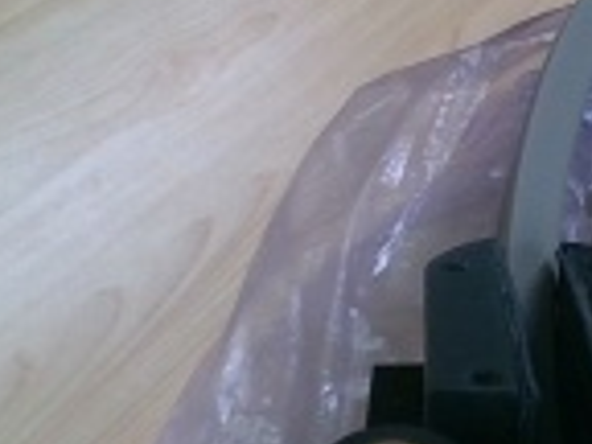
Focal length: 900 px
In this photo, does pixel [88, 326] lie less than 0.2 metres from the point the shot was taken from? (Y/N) N
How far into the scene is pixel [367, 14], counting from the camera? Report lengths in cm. 45.9
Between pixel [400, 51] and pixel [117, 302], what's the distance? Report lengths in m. 0.194
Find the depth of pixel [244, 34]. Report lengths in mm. 428
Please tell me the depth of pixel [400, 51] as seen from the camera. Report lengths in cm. 45.8
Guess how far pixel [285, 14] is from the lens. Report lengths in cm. 44.0
